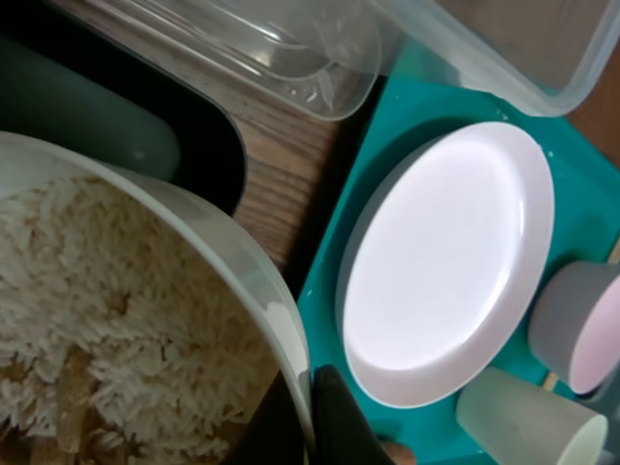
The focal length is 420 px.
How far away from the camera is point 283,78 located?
179 mm

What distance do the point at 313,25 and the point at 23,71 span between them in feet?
0.36

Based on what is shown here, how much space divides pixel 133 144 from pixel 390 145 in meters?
0.13

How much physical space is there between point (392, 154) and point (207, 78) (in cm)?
10.5

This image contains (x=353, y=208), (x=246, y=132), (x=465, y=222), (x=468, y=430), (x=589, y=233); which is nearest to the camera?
(x=246, y=132)

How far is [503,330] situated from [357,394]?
124mm

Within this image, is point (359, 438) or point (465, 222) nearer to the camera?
point (359, 438)

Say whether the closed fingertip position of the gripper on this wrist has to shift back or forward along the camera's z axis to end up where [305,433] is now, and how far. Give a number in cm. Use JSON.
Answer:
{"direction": "back", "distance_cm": 2.7}

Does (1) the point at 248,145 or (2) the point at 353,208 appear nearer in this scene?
(1) the point at 248,145

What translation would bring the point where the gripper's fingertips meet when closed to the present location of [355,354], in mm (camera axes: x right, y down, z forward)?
(27, 36, 146)

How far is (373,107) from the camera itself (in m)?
0.21

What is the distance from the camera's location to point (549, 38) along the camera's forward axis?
0.13 metres

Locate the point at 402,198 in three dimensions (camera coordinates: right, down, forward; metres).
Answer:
(0.050, -0.018, 0.226)

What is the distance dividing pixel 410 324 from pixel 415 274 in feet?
0.12

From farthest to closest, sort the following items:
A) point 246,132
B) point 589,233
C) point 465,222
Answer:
point 589,233 > point 465,222 > point 246,132

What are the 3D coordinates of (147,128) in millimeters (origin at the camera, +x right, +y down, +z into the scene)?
(-61, -39, 158)

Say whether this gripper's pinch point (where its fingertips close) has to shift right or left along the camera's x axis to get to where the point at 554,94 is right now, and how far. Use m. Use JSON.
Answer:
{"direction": "right", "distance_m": 0.070}

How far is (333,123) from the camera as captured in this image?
204 millimetres

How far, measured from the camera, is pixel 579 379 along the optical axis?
0.34 m

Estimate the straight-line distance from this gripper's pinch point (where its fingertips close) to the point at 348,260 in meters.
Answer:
0.12

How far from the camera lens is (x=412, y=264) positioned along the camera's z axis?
0.25 meters

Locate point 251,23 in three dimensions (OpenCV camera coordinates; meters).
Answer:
(-0.023, -0.082, 0.165)

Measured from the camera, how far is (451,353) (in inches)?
12.01

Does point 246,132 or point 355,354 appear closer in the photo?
point 246,132

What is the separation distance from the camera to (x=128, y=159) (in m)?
0.16

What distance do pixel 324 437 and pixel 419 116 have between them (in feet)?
0.65

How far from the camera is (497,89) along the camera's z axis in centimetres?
11.0
